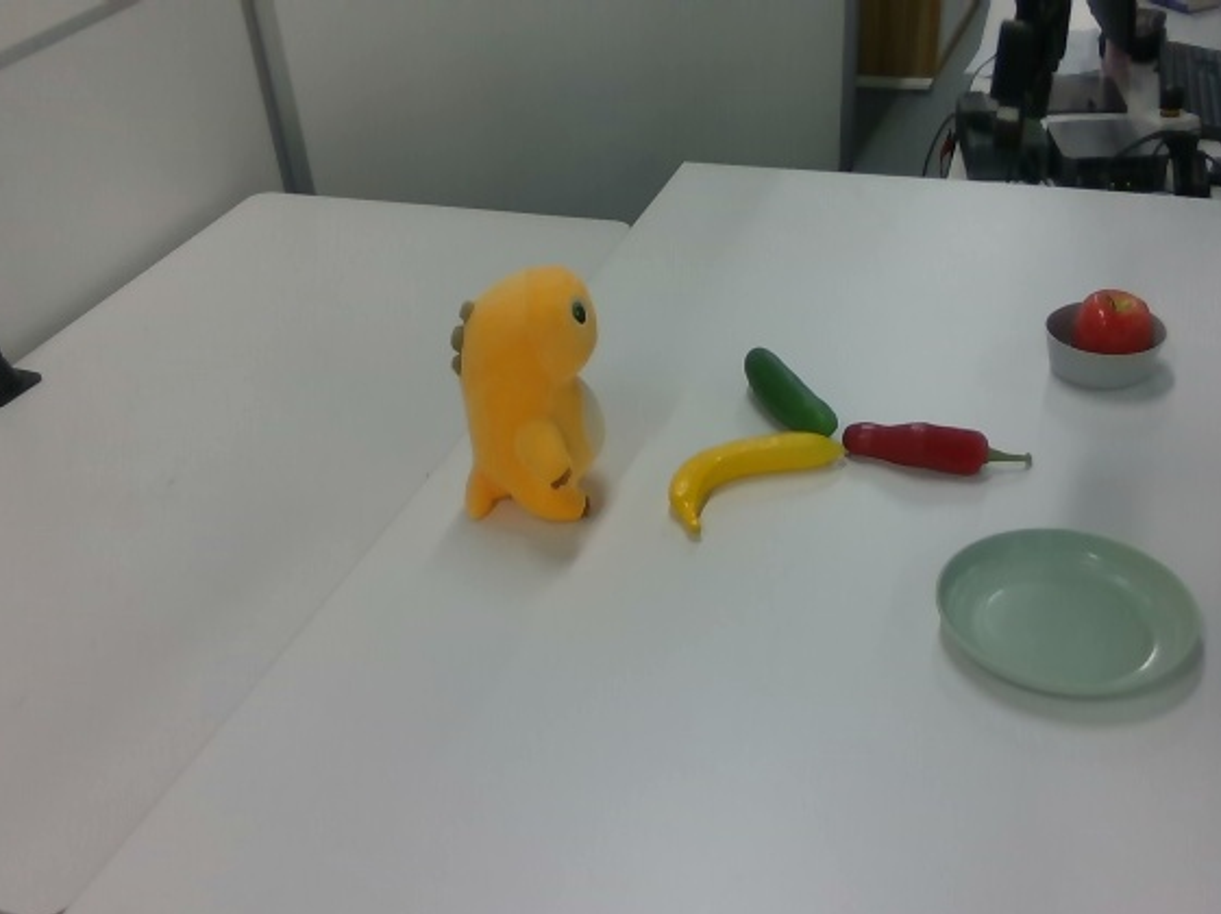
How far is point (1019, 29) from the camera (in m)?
1.024
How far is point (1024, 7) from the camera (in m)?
1.042
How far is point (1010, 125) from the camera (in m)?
1.075
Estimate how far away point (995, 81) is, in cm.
104.7
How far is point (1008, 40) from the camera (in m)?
1.032
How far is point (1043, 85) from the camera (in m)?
1.143
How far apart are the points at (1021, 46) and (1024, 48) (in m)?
0.002
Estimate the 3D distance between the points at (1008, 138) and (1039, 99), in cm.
10.0
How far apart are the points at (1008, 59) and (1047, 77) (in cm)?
12.2
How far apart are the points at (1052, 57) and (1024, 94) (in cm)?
10.4
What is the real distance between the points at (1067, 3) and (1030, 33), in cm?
12.5
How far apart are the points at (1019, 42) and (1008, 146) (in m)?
0.090
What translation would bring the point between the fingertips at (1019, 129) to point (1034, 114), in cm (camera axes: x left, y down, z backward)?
-2.3, -2.2, -3.0
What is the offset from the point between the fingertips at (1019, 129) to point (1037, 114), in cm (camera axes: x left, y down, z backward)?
-2.4, -2.2, -2.9
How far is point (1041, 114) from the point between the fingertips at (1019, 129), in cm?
4.4
